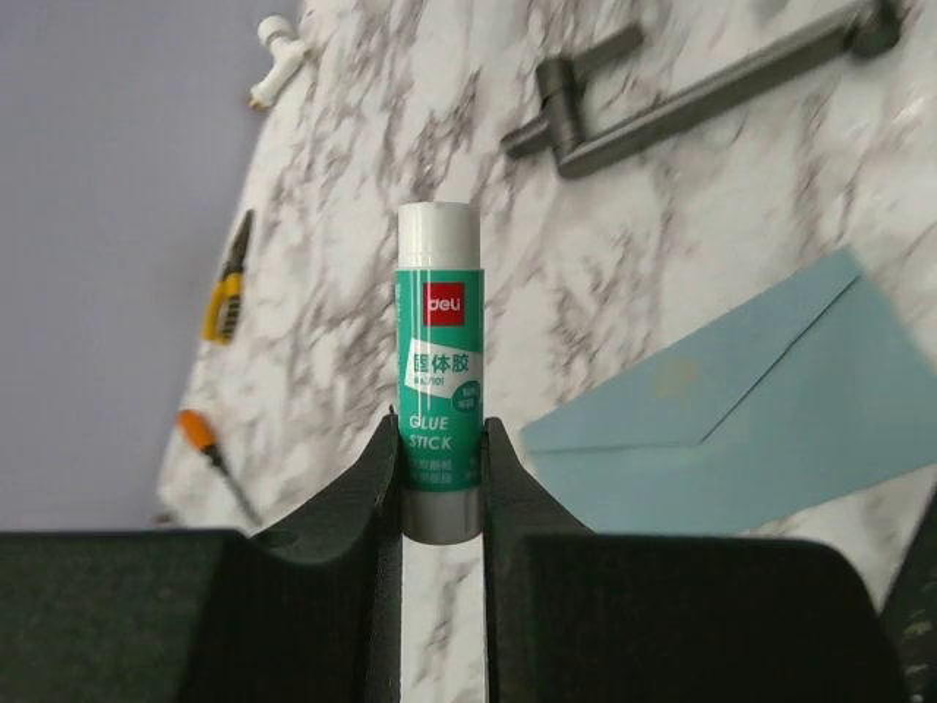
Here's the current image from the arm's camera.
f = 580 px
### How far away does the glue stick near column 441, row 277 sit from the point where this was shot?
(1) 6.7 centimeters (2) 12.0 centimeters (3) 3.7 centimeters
2

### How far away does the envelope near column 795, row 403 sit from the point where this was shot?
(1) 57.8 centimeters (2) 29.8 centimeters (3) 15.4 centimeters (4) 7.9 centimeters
2

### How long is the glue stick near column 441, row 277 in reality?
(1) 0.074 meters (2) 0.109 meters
1

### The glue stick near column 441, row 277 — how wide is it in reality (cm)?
1.8 centimeters.

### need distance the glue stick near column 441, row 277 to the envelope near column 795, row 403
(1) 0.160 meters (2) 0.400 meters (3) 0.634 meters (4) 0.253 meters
4

